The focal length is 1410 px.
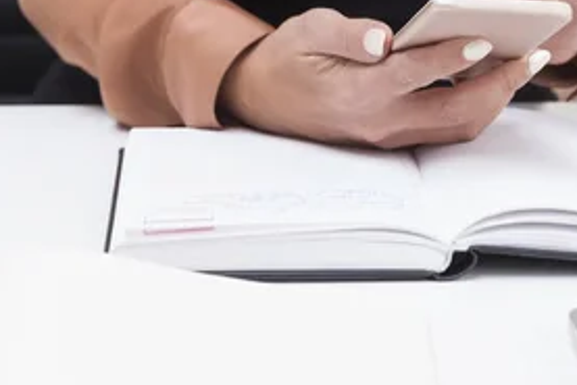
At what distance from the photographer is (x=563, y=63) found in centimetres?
107

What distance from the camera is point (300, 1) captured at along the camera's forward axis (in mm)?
1220

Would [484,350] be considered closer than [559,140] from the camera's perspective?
Yes

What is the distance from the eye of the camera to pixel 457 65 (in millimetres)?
850

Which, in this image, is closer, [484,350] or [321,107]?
[484,350]

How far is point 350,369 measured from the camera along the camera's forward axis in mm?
616

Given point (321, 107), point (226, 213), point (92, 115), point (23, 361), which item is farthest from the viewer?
point (92, 115)

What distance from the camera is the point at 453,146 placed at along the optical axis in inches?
36.3

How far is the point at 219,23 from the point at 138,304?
1.34ft

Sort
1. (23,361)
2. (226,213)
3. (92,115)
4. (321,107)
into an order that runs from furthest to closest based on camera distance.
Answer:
(92,115) → (321,107) → (226,213) → (23,361)

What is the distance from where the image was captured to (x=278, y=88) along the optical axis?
95 cm

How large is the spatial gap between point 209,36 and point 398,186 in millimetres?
243

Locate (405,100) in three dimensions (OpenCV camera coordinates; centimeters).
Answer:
(7, -6, 89)

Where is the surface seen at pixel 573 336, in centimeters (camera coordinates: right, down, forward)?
(14, 7, 68)

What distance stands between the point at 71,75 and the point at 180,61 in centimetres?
27

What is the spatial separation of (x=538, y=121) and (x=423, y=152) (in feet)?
0.38

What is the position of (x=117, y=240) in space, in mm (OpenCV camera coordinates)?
(-93, 26, 772)

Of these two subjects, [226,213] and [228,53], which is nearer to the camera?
[226,213]

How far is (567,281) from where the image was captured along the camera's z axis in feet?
2.52

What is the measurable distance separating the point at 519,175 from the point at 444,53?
87mm

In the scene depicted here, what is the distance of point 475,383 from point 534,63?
311 mm

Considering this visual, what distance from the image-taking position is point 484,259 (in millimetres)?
793

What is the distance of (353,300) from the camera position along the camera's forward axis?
0.70m
